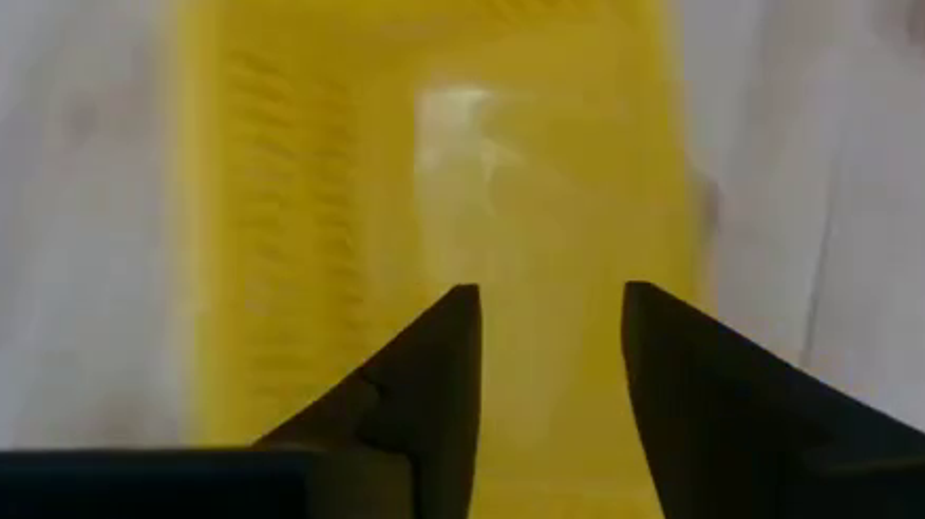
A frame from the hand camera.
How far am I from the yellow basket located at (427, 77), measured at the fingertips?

12.6 centimeters

